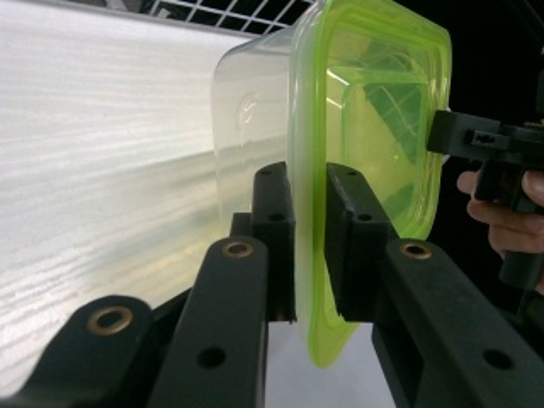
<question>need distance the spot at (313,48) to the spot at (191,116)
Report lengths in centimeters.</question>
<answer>37.4 centimetres</answer>
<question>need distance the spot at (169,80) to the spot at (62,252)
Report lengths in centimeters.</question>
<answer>23.0 centimetres</answer>
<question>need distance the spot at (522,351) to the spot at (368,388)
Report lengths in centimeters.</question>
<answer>46.4 centimetres</answer>
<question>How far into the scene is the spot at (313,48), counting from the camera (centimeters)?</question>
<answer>10.0 centimetres</answer>
